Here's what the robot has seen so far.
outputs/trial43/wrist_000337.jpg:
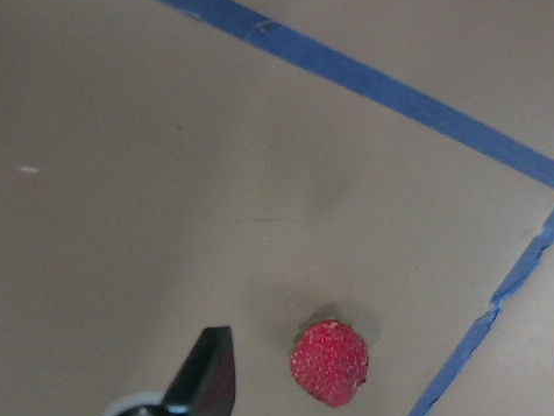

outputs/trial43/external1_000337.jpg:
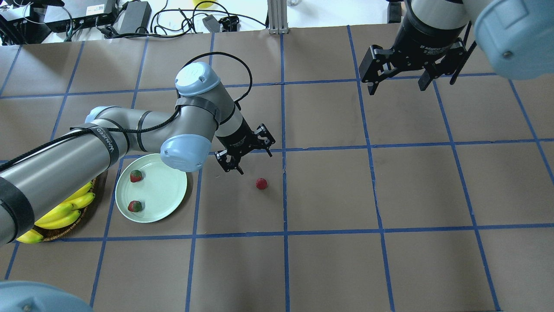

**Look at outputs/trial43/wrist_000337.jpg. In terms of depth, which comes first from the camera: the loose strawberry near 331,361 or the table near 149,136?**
Should be the table.

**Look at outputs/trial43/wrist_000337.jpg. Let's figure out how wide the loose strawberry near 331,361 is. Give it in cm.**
I'd estimate 3.2 cm.

